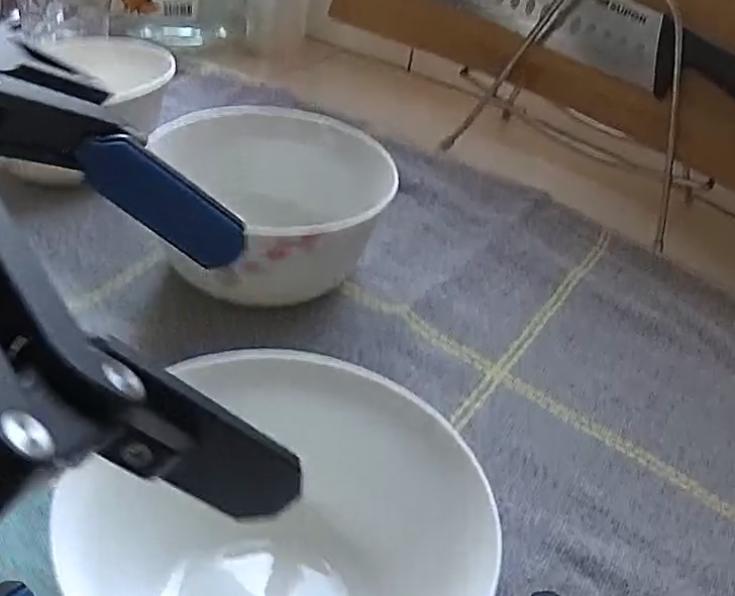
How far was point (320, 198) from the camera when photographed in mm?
351

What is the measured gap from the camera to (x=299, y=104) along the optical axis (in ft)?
1.587

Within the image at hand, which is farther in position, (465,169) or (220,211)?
(465,169)

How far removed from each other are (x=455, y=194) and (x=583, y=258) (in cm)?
7.9

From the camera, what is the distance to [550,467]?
274 mm

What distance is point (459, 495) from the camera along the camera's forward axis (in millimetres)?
170

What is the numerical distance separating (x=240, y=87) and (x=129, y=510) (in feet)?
1.280

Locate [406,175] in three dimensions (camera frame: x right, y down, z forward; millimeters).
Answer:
(23, -70, 426)

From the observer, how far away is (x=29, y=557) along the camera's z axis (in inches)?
8.04

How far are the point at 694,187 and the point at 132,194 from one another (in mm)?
404

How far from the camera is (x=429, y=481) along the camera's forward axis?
0.176 metres

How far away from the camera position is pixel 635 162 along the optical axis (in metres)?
0.499

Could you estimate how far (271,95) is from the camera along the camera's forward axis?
490 mm

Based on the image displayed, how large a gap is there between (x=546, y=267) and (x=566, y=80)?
0.129 m

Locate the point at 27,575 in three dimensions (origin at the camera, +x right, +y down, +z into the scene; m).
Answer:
(-0.102, 0.082, 0.199)

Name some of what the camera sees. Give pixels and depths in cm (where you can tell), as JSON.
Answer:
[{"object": "plain white bowl", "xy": [298, 537], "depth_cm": 18.4}, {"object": "wire rack", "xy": [611, 22]}]

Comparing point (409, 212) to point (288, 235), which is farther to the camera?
point (409, 212)

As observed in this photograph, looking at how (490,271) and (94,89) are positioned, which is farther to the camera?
(490,271)
